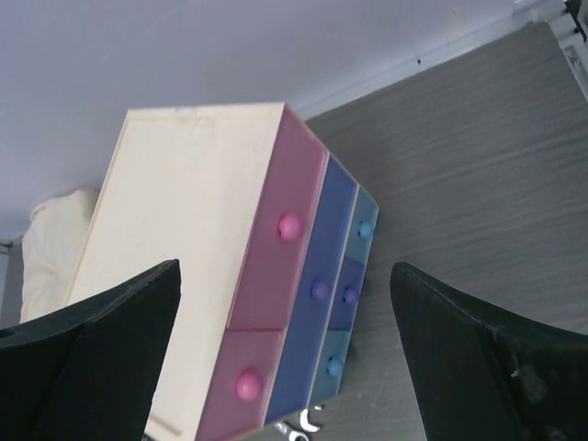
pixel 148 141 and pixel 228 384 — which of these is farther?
pixel 148 141

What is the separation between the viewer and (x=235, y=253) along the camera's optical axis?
229 millimetres

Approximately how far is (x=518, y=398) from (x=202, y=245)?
0.673 feet

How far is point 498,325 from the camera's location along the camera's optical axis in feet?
0.260

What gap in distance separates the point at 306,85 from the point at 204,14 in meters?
0.171

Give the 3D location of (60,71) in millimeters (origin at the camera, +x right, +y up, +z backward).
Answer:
(-278, 187, -434)

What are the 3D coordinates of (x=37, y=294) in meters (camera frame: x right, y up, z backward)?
(-0.495, -0.137, -0.702)

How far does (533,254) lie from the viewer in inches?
13.97

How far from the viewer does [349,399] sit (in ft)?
1.324

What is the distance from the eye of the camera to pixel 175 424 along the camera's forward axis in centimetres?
21.9

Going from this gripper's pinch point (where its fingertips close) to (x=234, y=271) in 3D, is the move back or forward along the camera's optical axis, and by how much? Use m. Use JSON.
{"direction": "forward", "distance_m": 0.077}

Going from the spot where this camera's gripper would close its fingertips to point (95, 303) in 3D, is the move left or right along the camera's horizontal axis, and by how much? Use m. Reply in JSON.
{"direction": "left", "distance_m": 0.050}

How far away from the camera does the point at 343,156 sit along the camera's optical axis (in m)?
0.484

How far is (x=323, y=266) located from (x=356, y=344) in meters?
0.140

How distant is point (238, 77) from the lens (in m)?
0.481

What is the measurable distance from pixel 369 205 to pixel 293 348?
0.189 metres

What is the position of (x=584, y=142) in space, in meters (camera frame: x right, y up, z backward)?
(0.296, 0.082, -0.357)

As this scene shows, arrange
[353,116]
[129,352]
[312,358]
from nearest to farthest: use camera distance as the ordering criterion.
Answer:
1. [129,352]
2. [312,358]
3. [353,116]

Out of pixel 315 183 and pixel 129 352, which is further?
pixel 315 183

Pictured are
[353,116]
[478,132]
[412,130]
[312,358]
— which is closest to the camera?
[312,358]

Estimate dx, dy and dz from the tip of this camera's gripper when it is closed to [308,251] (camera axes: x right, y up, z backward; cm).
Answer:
(1.8, -0.4, -14.8)

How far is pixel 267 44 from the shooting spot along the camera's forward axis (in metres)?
0.435

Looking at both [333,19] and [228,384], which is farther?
[333,19]

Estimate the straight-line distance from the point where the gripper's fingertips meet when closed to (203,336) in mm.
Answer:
105

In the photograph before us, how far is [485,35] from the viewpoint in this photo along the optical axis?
17.34 inches

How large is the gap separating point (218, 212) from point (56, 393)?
7.02 inches

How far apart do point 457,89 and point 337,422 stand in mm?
414
